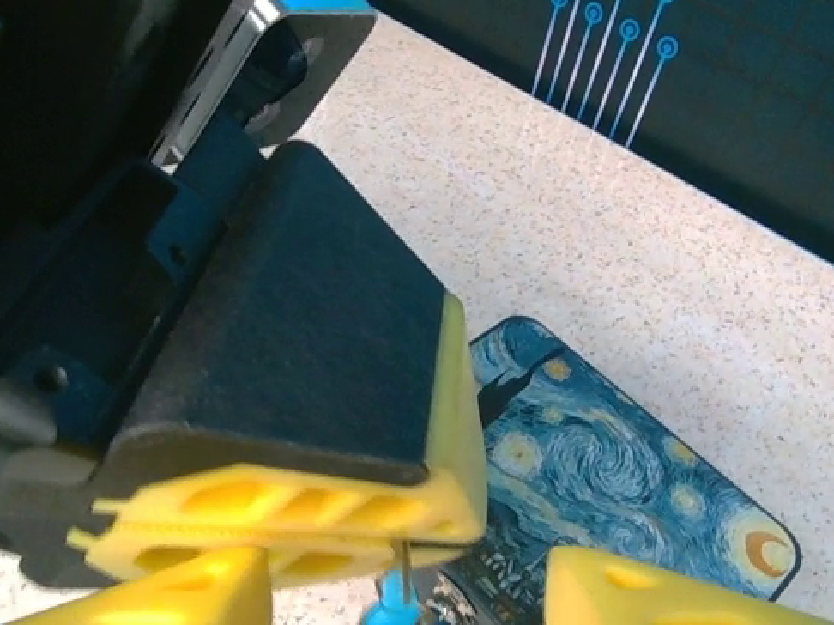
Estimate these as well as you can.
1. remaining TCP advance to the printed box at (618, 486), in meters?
0.170 meters
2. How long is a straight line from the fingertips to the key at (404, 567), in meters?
0.019 meters
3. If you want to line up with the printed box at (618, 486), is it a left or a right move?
right
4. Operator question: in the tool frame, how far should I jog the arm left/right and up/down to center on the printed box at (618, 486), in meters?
0.096 meters to the right, then 0.123 meters down
